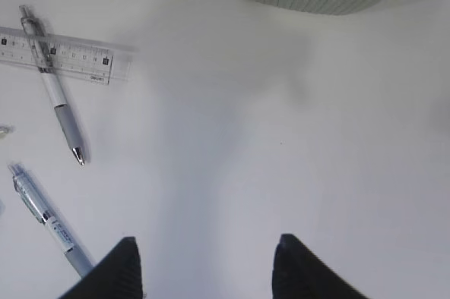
The Euclidean distance from the gripper fingertips to the blue pen is 0.274 m.
Along the gripper's pointing direction, the ruler lies ahead of the fingertips by 0.229 m.
Lining the jaws up with the ruler requires a translation of 0.086 m to the left and 0.023 m up.
